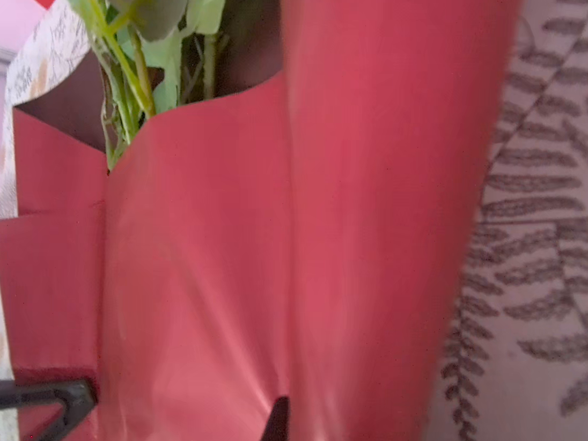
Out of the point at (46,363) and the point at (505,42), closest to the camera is the point at (505,42).
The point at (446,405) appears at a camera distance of 76 mm.
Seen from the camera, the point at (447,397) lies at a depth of 76 mm.
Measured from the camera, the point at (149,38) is 126 mm away.
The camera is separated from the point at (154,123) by 143 mm.
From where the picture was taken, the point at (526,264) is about 67 mm away.
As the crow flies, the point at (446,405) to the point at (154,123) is 132 mm.
